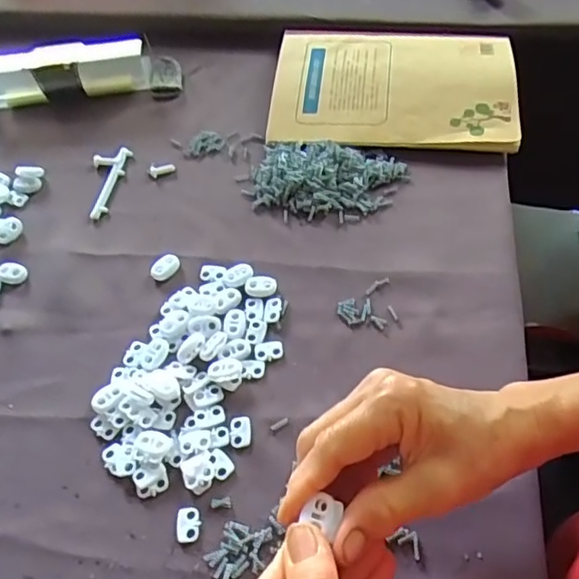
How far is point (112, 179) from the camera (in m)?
0.49
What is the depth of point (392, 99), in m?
0.52
